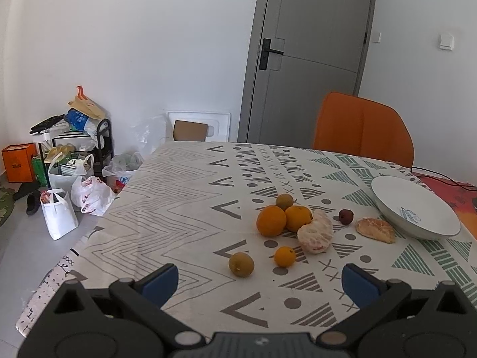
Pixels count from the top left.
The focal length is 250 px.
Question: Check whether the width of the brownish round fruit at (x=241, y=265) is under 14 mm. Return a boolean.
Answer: false

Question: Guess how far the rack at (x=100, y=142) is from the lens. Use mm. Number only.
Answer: 1435

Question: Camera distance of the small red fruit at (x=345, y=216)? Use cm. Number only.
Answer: 37.5

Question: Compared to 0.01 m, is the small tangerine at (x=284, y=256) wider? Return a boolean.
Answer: true

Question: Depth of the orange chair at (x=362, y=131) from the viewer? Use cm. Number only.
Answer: 92.5

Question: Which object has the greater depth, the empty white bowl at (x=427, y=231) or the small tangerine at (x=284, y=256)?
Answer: empty white bowl

